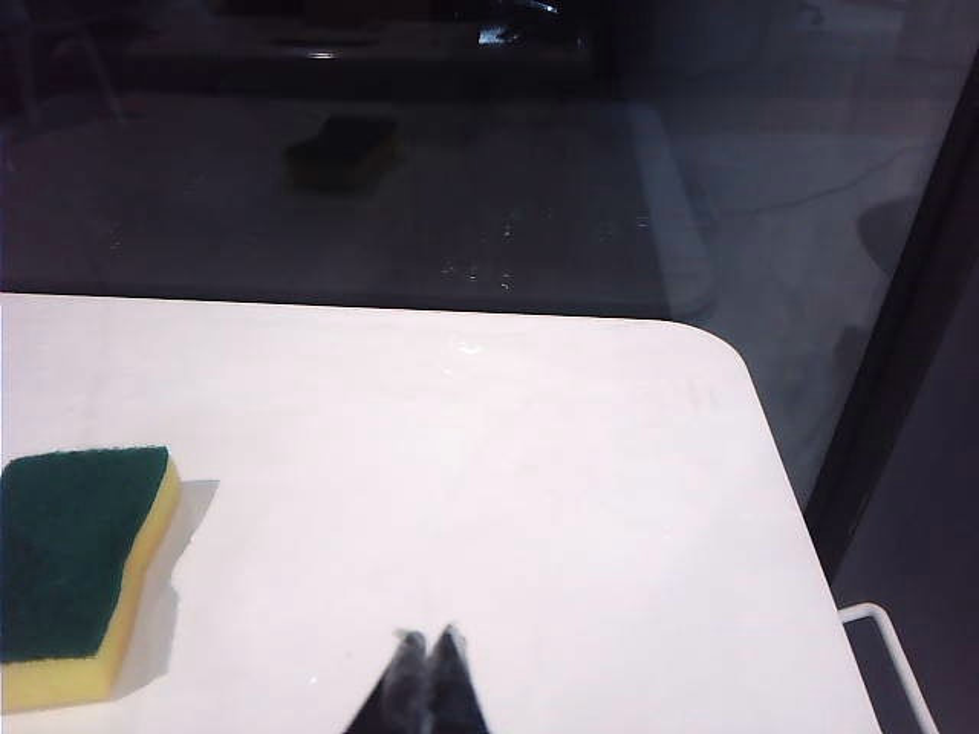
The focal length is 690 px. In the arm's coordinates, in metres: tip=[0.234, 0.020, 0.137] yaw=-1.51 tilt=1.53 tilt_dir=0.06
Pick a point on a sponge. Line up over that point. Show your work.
Sponge: pixel (75, 571)
Where the gripper would land: below the picture
Offset right in the picture ≈ -0.153 m
Offset up in the picture ≈ 0.114 m
Picture right, in the arm's axes = (cos(yaw), sin(yaw)) = (cos(-1.51), sin(-1.51)) = (0.061, -0.998)
Picture up, in the arm's axes = (-sin(yaw), cos(yaw)) = (0.998, 0.061)
Move = offset right × picture right + offset up × picture up = -0.153 × (0.061, -0.998) + 0.114 × (0.998, 0.061) = (0.104, 0.160) m
New position = tip + move = (0.234, 0.020) + (0.104, 0.160) = (0.338, 0.180) m
Distance to move = √(0.104² + 0.160²) = 0.191 m
Lined up to begin with (within 0.02 m)? 0.191 ≥ 0.02, so no
